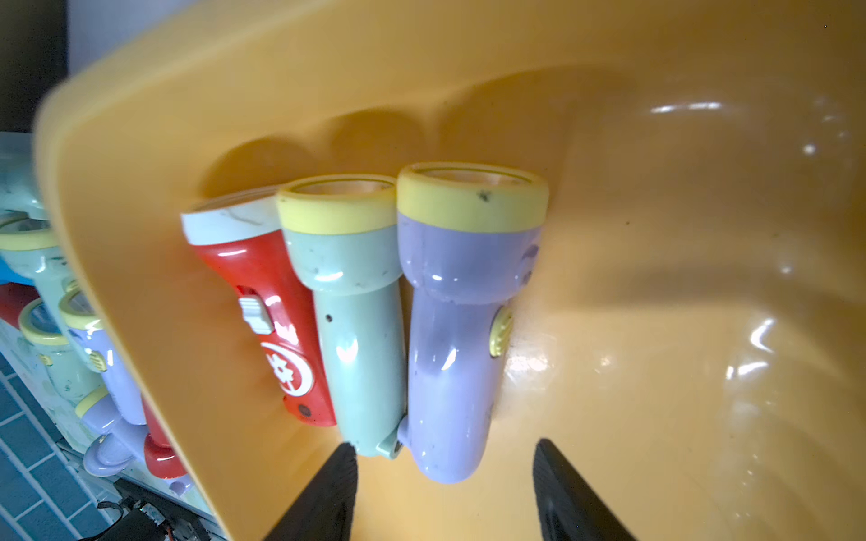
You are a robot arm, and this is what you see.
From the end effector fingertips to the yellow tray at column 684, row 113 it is 11.9cm.
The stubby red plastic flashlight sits 10.3cm from the gripper's fingertips.
